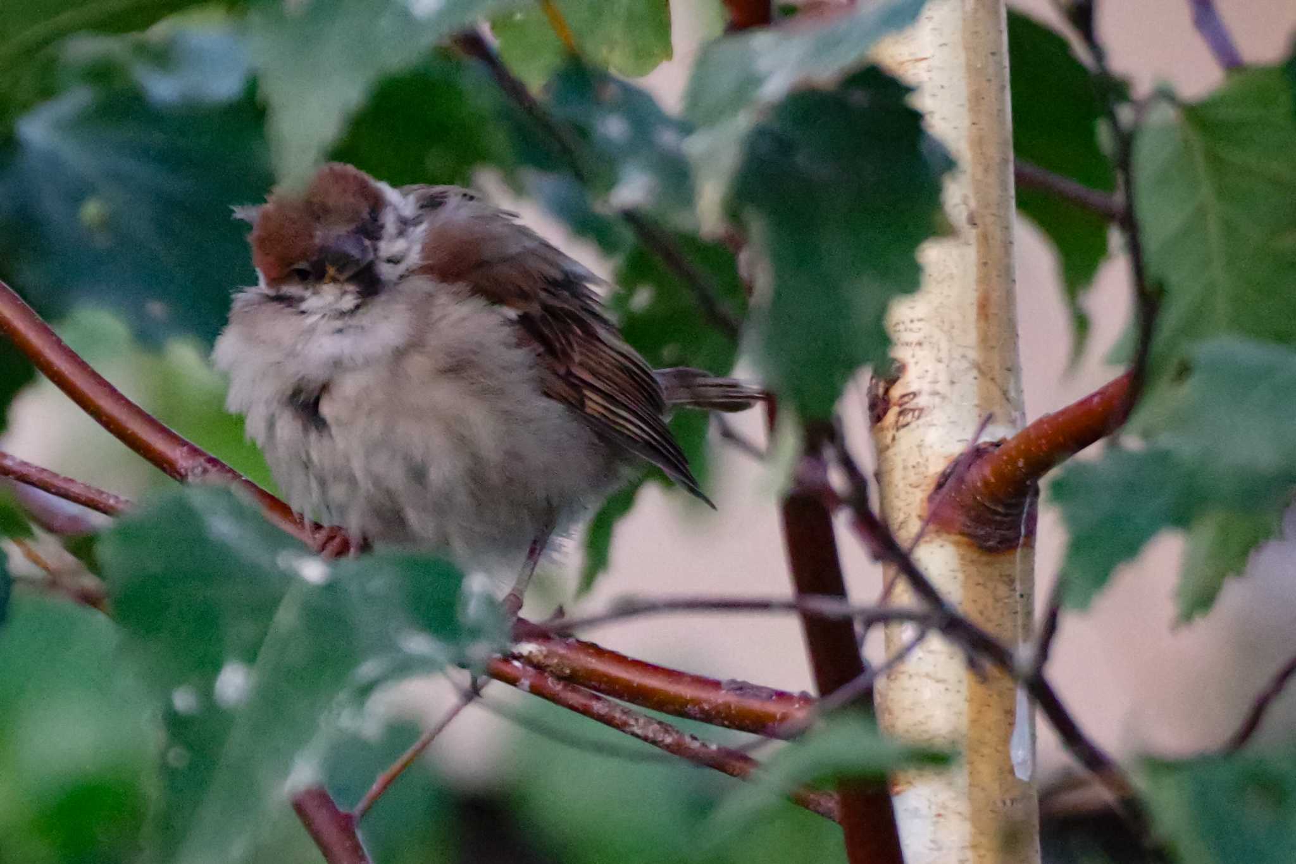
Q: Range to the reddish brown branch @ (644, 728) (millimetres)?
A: 380 mm
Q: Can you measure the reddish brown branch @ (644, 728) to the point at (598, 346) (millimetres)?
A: 183 mm
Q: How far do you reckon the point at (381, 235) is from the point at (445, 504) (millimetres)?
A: 69 mm
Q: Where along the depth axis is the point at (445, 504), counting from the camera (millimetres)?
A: 510 mm
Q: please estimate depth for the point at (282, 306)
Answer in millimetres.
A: 519 mm
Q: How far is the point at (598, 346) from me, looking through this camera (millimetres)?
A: 547 mm
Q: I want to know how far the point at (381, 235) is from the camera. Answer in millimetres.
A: 528 mm
